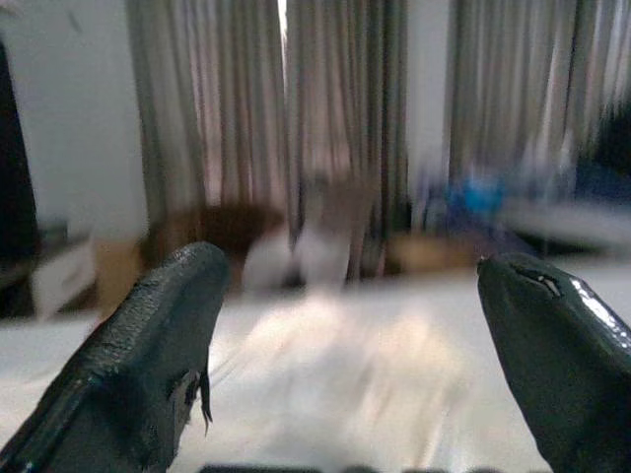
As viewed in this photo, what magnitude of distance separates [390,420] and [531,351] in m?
0.251

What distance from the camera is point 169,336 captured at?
0.221 feet

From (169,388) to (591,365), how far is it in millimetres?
70

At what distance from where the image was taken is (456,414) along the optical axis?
322 millimetres

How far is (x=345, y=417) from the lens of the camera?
0.965ft

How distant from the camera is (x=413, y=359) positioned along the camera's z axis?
1.295 feet

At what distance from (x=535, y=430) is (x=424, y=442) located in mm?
238

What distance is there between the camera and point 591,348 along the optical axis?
64mm

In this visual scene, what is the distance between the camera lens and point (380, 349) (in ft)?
1.330

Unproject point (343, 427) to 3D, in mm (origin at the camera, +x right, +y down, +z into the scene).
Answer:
(19, 135, 285)

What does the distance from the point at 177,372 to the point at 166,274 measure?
0.75 inches

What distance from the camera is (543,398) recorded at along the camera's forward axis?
0.241 feet

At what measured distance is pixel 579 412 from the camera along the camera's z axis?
6.6cm

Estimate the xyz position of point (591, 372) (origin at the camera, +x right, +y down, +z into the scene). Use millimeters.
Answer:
(44, 22, 64)

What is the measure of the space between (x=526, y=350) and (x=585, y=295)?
0.050 feet

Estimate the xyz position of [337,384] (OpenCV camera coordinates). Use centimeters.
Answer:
(1.7, 12.1, 33.0)

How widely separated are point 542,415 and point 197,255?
0.244 ft

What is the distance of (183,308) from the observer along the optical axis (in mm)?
73
